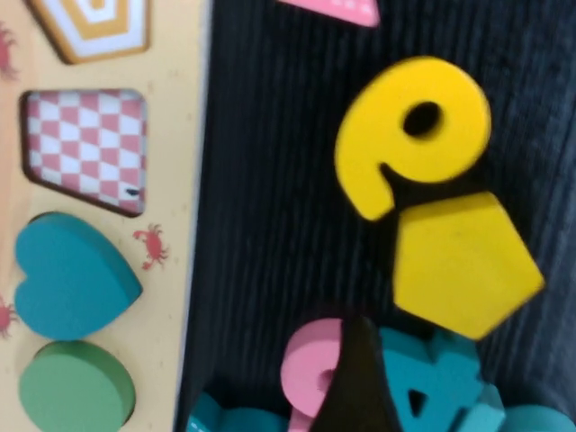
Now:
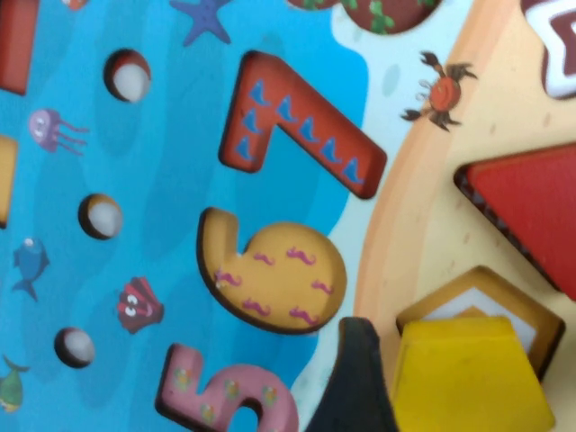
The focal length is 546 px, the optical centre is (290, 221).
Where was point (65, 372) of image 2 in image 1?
out of view
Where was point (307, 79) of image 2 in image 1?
out of view
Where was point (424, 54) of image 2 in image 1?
out of view
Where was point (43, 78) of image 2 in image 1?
out of view
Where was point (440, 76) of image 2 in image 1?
out of view
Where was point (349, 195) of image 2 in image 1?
out of view
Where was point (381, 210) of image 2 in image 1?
out of view
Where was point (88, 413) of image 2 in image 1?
out of view
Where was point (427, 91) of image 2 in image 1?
out of view
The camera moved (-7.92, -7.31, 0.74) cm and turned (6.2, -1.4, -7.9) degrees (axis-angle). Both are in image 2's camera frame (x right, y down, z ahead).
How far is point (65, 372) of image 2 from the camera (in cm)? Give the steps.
In image 1: out of view, so can't triangulate
Estimated depth ≈ 14.9 cm
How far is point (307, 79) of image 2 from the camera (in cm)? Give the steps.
In image 1: out of view, so can't triangulate
Estimated depth ≈ 12.0 cm
